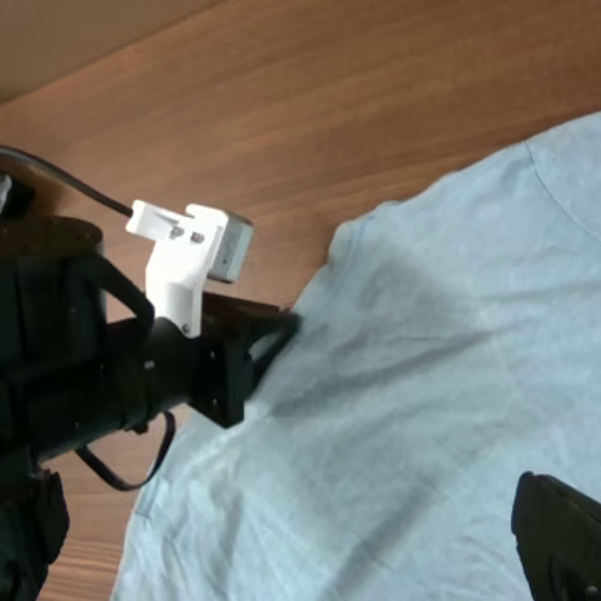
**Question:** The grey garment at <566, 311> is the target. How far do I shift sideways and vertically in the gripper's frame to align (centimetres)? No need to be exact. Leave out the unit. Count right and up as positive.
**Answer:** [17, -8]

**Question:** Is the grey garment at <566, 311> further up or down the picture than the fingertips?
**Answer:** up

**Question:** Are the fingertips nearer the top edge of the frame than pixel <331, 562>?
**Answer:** yes

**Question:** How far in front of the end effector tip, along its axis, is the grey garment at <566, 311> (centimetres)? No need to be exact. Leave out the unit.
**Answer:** 23

